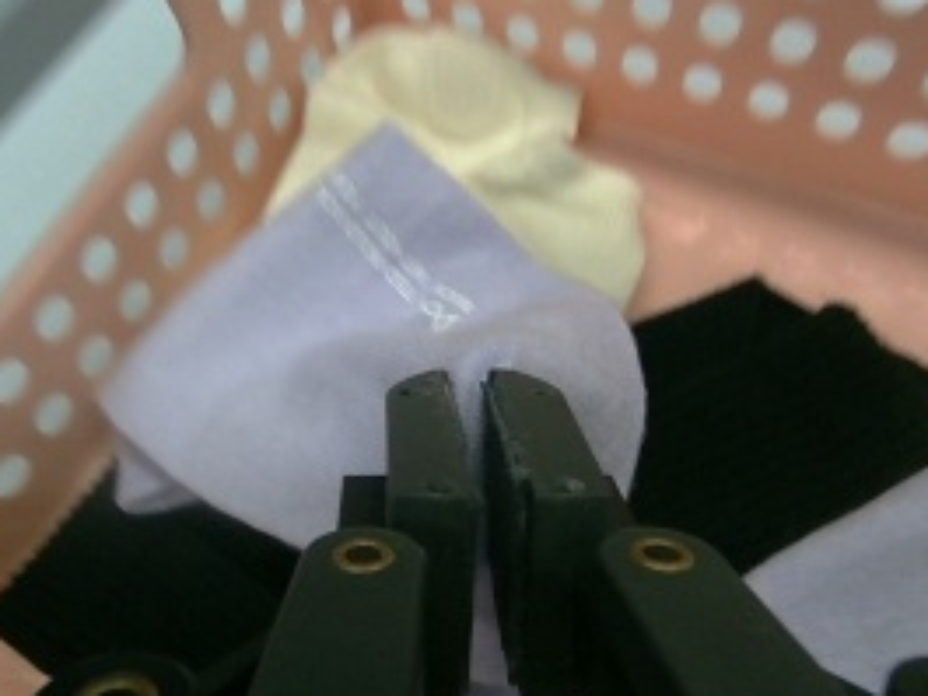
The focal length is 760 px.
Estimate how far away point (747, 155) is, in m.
0.179
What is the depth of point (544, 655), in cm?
7.8
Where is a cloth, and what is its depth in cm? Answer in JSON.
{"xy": [428, 78], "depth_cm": 18.7}
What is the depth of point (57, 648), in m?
0.144
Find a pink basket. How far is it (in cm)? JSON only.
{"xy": [880, 134], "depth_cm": 15.9}
